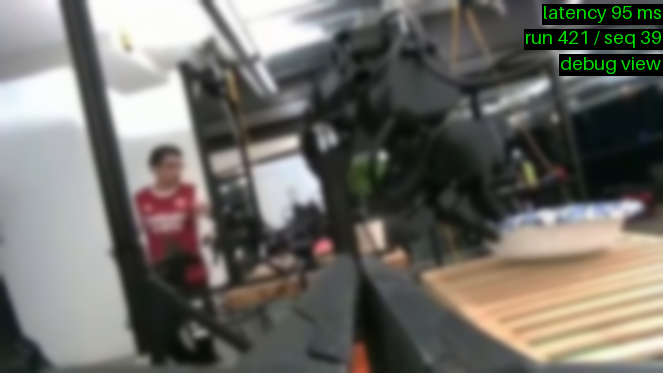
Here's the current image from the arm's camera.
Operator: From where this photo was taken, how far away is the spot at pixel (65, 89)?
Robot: Its depth is about 3.85 meters.
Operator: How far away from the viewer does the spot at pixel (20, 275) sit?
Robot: I'd estimate 3.75 meters.
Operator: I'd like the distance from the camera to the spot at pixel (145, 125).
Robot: Depth: 3.86 meters.
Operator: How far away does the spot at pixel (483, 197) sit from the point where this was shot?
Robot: Roughly 0.46 meters.
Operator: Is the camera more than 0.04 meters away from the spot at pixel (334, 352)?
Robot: yes
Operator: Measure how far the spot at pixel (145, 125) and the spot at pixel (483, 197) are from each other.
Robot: Close to 3.88 meters.
